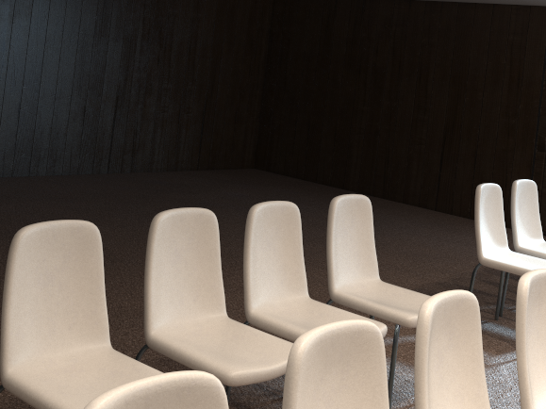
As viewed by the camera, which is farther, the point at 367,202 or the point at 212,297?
the point at 367,202

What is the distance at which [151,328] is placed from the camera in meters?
3.12

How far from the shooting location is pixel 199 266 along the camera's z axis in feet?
11.1

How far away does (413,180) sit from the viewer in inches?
398

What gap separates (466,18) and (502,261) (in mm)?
5010

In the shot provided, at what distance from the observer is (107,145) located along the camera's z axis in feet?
31.1

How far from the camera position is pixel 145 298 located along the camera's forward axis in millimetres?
3125

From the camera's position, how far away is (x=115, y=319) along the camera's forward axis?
4696 millimetres

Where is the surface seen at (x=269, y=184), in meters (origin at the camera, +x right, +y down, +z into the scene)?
(-0.05, -0.26, 10.37)

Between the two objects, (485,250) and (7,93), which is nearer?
(485,250)

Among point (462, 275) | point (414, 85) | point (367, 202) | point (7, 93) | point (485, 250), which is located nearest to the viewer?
point (367, 202)

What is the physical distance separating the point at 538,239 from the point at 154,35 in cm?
536

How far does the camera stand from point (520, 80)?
918 cm

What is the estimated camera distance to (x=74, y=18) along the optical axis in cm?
871

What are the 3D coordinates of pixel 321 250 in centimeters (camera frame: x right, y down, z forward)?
(39, 36, 710)

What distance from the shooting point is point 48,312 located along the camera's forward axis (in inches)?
110

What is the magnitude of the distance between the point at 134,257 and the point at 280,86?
568 cm

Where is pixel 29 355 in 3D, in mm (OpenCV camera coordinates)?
(-769, 470, 2708)

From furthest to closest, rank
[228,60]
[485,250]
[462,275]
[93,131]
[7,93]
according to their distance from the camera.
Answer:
[228,60] → [93,131] → [7,93] → [462,275] → [485,250]

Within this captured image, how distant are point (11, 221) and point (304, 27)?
18.3 ft

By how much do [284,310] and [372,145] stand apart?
692cm

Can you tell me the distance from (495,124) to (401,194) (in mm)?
1467
